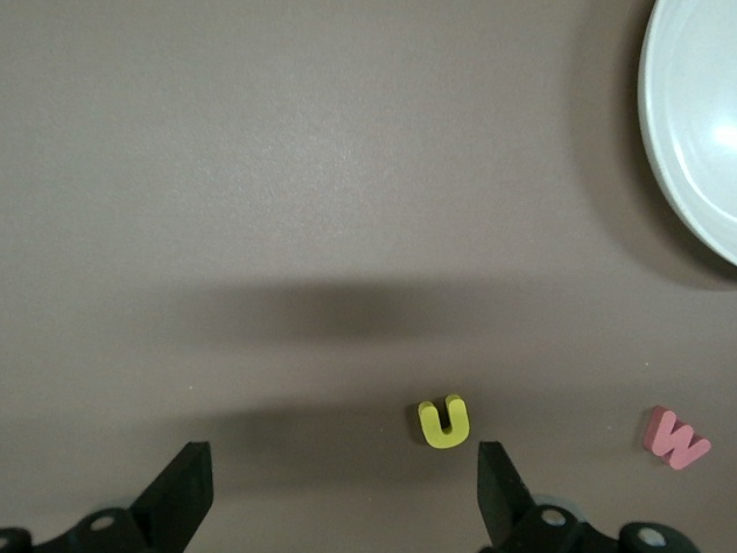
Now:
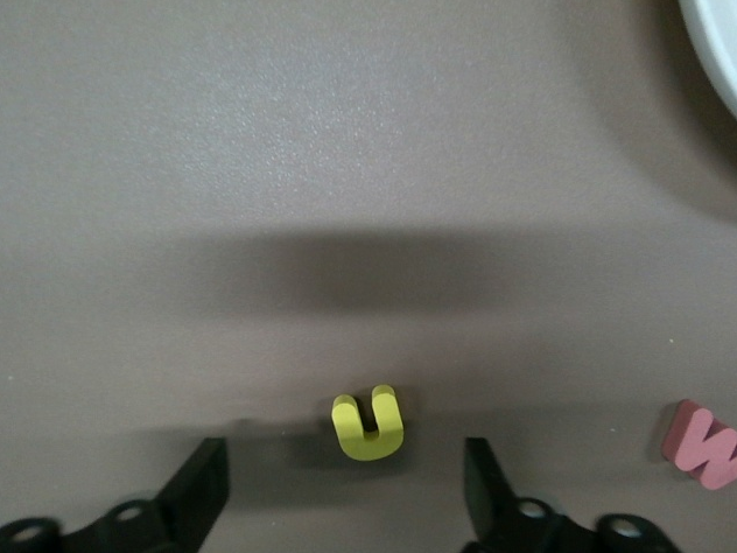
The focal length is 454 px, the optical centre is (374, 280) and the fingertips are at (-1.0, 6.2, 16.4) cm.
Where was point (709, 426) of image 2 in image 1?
[674, 423]
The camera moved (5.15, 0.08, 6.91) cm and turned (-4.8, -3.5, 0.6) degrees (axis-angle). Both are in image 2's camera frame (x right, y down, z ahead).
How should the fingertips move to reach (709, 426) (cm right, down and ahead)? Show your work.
In image 1: (674, 423)
Lens distortion: small
With the camera's turn undone = (674, 423) rotated by (4.8, 3.5, -0.6) degrees = (709, 384)
Parallax in y = 384 - 426 = -42 px
Pixels from centre = 384 - 280 = 104 px
Depth = (focal length · move down - pixels from centre · move ahead) / parallax = (454 · 0.08 - 104 · 6.91) / (-42) = (36.32 - 718.64) / (-42) = -682.32 / (-42) = 16.2 cm
Right of the camera ≈ 12.1 cm
Down from the camera ≈ 5.3 cm
Offset = (right, down, depth) - fingertips = (12.1, 5.3, 16.2) - (-1.0, 6.2, 16.4) = (13.1, -0.9, -0.2) cm
Between the fingers? no
